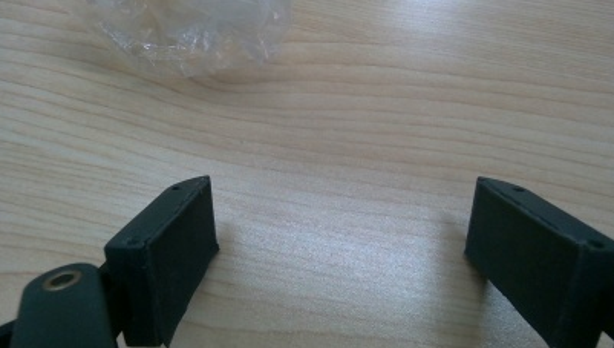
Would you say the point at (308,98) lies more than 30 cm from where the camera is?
No
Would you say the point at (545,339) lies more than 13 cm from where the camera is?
No
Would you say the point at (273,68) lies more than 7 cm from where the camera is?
Yes
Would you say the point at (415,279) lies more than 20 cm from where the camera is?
No
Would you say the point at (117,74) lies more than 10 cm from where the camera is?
Yes
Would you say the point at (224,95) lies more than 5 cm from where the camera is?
Yes
